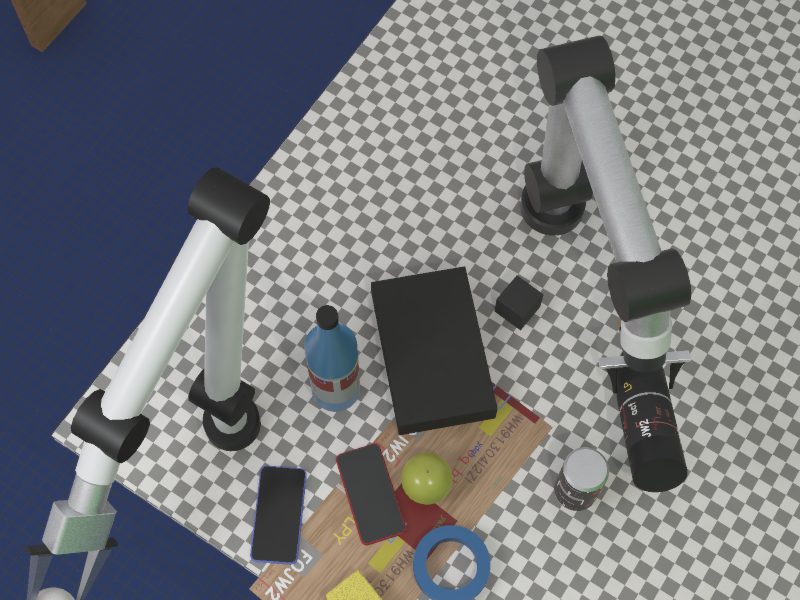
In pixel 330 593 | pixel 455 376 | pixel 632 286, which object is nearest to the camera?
pixel 632 286

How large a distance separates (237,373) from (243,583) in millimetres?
1115

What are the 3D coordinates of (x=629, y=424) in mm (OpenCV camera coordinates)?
(324, 176, 1829)

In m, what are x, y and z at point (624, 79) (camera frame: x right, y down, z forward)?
(0.390, -0.383, 2.249)

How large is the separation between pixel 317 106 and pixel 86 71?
1270 mm

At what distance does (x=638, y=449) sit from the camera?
178.9cm

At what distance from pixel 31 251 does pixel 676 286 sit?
73.25 inches

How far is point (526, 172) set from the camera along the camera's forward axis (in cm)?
207.2

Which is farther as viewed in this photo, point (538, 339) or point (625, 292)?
point (538, 339)

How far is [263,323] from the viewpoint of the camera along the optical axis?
2065 millimetres

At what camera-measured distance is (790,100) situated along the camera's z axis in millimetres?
2234

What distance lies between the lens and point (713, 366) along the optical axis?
2041 mm

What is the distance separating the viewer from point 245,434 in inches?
77.02

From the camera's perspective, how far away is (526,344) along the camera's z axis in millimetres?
2054

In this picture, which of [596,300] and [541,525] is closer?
[541,525]

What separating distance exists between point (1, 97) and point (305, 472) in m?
1.73

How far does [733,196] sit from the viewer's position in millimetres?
2160

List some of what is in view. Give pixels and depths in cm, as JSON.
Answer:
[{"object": "box", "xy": [433, 351], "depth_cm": 199.5}, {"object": "phone", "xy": [370, 494], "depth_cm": 194.8}]
